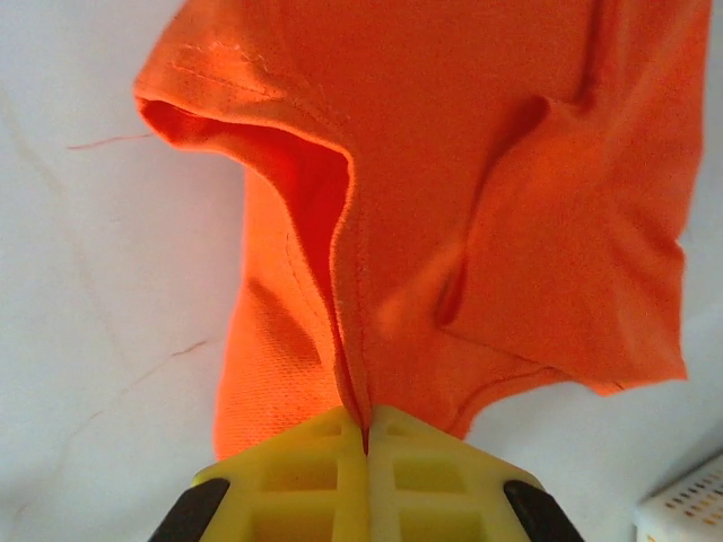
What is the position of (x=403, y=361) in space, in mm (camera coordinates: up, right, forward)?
(-46, 23, 226)

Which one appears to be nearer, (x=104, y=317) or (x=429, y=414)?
(x=104, y=317)

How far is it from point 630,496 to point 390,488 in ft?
1.353

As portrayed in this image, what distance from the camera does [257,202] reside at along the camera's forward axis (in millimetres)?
178

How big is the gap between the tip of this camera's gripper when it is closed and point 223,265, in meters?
0.116

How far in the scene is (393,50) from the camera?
204 mm

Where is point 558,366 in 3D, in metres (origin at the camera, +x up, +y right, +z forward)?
(-0.060, 0.126, 0.279)

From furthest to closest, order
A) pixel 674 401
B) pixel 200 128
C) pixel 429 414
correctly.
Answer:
pixel 674 401, pixel 429 414, pixel 200 128

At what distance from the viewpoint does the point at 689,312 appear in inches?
14.14

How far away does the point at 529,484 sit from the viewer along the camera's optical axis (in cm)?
6.3

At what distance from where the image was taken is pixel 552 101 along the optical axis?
9.58 inches

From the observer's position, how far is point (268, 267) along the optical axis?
17.1cm

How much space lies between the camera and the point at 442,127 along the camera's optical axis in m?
0.222

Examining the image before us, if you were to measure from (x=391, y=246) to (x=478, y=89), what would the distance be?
95mm

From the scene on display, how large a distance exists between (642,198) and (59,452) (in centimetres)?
34.6

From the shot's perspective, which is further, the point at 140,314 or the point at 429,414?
the point at 429,414

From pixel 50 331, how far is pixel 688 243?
41.2 cm

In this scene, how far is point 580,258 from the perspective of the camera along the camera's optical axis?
27.2 centimetres

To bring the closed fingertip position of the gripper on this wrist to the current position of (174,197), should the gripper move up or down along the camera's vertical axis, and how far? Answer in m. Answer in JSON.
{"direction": "up", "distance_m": 0.063}

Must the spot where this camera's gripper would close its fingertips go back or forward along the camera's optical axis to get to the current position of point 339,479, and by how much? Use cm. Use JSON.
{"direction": "back", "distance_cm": 2.7}

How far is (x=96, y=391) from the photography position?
0.573 ft

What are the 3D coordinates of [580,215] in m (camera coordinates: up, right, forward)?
(0.034, 0.134, 0.267)

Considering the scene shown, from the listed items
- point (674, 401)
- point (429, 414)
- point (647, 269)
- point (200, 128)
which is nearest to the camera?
point (200, 128)

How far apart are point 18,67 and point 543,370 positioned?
297 millimetres

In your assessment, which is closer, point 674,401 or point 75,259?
point 75,259

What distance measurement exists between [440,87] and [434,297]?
10.5 centimetres

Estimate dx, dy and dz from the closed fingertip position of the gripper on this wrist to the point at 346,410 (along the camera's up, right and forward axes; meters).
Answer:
(0.006, -0.004, -0.006)
